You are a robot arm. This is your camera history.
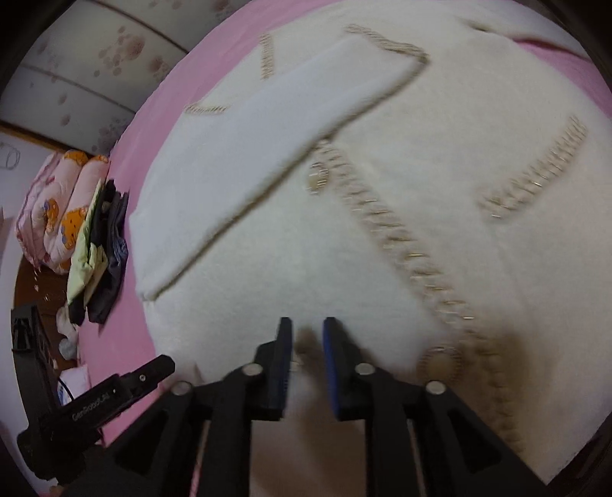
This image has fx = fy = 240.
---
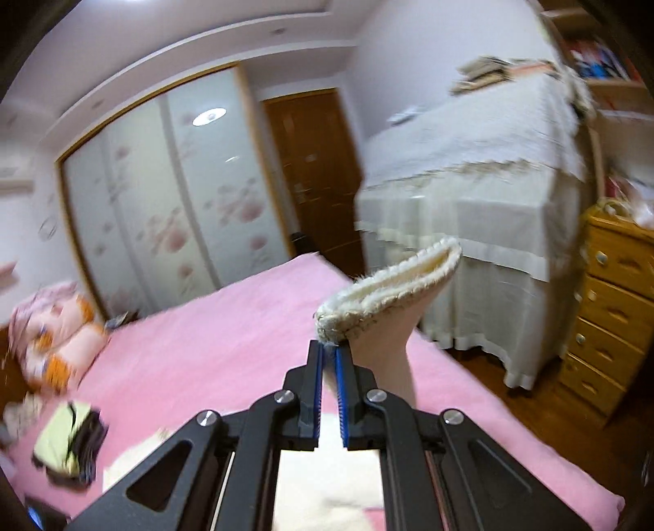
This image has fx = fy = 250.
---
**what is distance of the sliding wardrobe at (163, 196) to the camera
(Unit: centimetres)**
172.7 cm

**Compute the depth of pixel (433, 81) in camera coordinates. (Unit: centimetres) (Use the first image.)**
10.2 cm

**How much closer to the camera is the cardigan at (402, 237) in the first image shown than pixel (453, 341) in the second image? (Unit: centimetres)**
99.4 cm

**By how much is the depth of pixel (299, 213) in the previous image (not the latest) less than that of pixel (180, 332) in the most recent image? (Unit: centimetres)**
84.4 cm

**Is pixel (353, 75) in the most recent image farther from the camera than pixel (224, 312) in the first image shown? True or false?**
true

